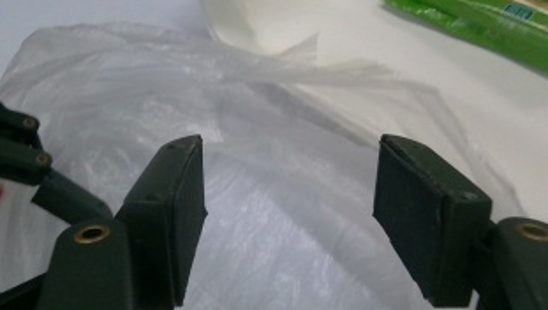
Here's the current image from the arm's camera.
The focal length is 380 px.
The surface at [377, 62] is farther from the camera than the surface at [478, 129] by 3.2 centimeters.
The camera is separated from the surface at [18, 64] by 22.4 centimeters.
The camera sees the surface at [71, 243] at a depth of 6.6 centimeters.
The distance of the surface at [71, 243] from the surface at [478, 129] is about 19.1 centimeters.
